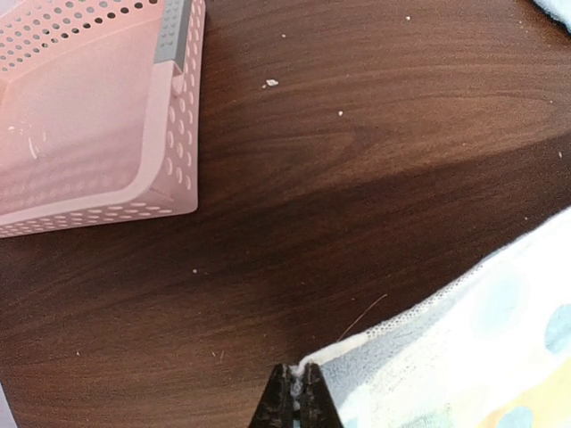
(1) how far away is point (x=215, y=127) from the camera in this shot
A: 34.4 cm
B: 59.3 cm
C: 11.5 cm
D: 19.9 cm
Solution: D
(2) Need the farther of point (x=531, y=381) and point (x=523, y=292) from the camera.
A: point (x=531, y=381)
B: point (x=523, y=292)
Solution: B
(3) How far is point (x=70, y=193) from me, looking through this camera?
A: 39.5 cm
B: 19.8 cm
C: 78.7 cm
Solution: B
